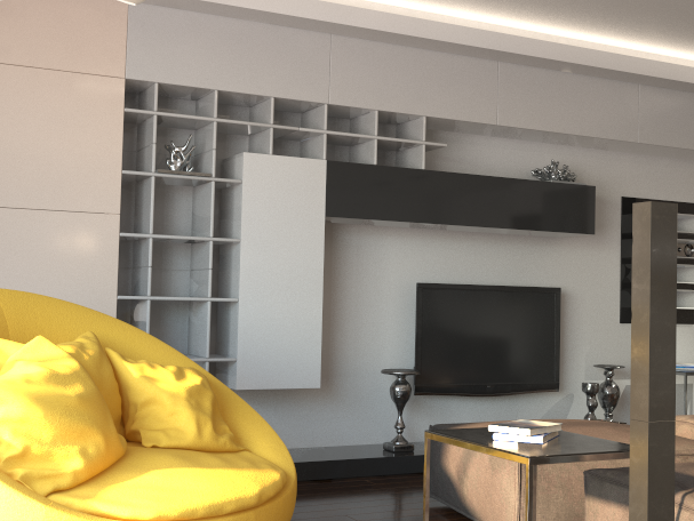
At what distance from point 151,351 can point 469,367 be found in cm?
274

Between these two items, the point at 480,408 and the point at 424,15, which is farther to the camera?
the point at 480,408

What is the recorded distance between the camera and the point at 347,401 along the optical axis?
6124 millimetres

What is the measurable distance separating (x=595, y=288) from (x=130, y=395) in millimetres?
4133

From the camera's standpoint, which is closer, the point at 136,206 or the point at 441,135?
the point at 136,206

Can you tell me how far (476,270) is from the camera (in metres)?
6.54

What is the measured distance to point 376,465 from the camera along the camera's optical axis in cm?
566

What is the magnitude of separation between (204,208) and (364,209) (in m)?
0.91

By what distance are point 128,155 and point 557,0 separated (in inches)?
99.3

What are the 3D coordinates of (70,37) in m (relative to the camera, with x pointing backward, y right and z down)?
(-5.12, -1.38, -1.12)

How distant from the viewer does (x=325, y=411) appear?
19.9ft

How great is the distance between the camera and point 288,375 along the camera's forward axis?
5.56 meters

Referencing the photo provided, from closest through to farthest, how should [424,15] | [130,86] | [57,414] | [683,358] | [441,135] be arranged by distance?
[57,414] → [130,86] → [424,15] → [441,135] → [683,358]

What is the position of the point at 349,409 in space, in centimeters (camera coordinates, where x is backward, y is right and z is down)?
(-613, 2, 91)

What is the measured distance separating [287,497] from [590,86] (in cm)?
401

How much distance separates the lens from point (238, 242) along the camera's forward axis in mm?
5495

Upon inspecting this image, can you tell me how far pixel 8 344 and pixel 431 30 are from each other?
3259 millimetres

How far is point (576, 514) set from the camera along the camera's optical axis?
13.2 ft

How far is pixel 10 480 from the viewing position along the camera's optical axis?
2.78m

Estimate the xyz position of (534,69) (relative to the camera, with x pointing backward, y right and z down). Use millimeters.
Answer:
(-6313, 1192, -1216)

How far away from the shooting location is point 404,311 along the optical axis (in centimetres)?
631

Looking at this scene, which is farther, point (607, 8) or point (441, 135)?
point (441, 135)

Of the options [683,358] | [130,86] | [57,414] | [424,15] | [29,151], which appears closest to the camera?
[57,414]
